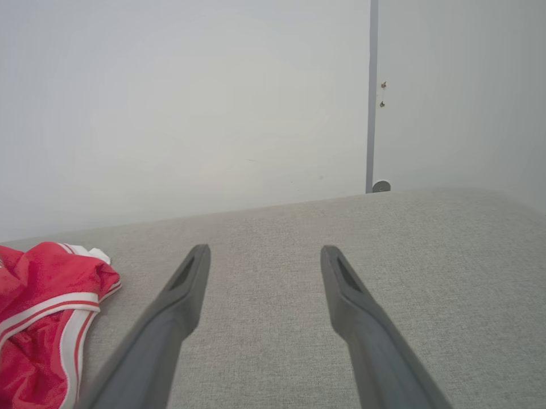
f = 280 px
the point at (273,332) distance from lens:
227 mm
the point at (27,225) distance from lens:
674 mm
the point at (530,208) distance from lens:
365 mm
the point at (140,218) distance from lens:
668 mm
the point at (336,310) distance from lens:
84 mm
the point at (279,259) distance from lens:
308 mm
